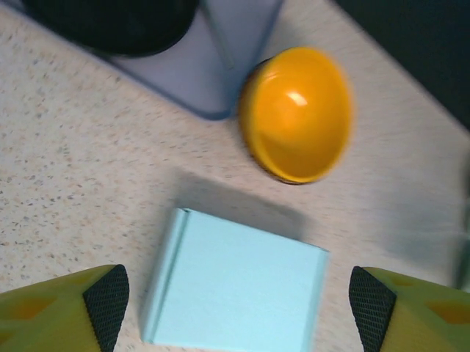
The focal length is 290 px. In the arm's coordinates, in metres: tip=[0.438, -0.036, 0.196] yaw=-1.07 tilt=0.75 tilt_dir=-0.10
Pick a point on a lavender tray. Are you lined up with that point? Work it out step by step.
Lavender tray: at (213, 59)
Where the gripper would land if lowered vertically: (145, 236)
Offset right in the picture ~ 0.057 m
Offset up in the picture ~ 0.175 m
Picture right, in the arm's axes = (cos(yaw), sin(yaw)) = (cos(-1.07), sin(-1.07)) = (0.480, -0.877)
Picture up, in the arm's axes = (-sin(yaw), cos(yaw)) = (0.877, 0.480)
Move = offset right * picture right + offset up * picture up = 0.057 * (0.480, -0.877) + 0.175 * (0.877, 0.480) = (0.181, 0.034) m
Goal = tip + move = (0.438, -0.036) + (0.181, 0.034) = (0.619, -0.002) m
Distance to move = sqrt(0.181**2 + 0.034**2) = 0.184 m
Lined up (within 0.02 m)? 0.184 >= 0.02, so no
